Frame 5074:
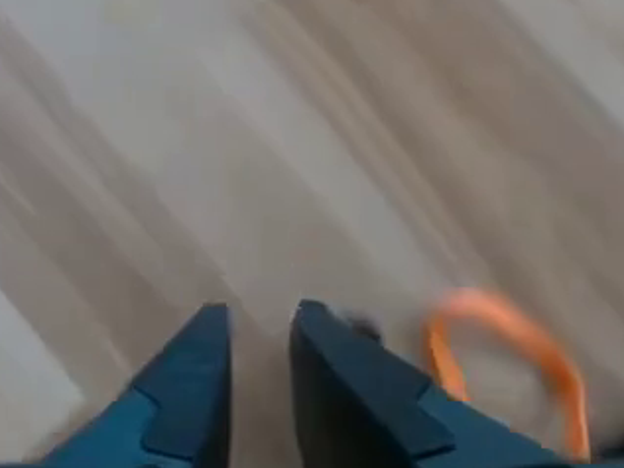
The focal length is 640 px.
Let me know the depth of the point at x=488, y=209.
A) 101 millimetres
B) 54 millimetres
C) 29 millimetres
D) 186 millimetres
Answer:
D
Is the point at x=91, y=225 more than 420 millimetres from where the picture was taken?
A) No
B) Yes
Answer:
A
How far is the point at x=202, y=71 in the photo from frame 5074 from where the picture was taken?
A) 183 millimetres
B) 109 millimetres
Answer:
A
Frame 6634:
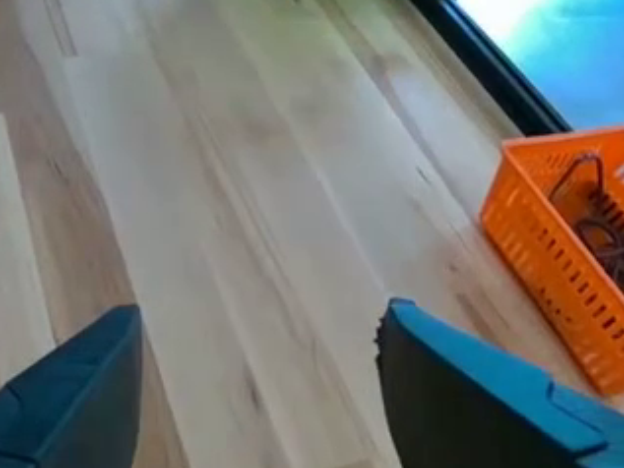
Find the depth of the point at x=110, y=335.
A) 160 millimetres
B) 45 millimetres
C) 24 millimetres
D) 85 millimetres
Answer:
D
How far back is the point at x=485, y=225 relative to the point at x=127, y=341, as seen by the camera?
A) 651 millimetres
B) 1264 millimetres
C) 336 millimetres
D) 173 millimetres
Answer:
C
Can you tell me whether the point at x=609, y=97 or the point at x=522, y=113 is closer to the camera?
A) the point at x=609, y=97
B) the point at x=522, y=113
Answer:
B
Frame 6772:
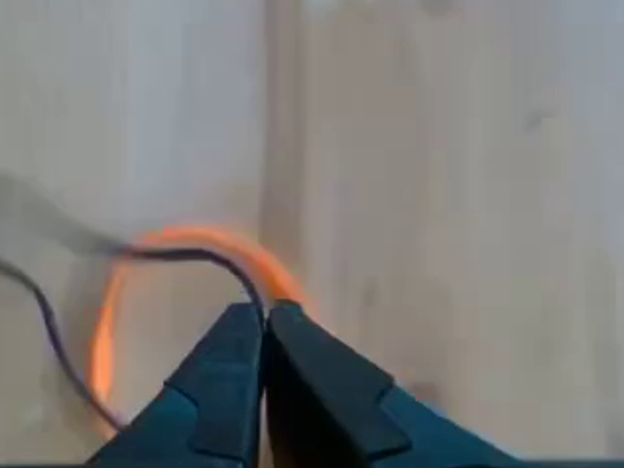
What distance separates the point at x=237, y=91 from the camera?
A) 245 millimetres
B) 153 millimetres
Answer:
B
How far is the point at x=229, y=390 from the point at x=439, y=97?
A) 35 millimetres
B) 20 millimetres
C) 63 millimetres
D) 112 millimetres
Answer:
D
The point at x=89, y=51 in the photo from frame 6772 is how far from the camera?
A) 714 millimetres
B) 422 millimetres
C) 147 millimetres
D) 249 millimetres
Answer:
C
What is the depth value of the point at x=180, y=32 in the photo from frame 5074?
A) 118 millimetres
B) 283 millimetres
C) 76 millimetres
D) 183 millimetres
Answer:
D
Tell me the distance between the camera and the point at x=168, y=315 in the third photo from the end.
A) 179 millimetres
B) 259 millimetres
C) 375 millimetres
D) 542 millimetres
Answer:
A
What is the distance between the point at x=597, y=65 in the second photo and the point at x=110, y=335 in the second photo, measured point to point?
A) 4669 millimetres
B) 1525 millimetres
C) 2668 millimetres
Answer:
C
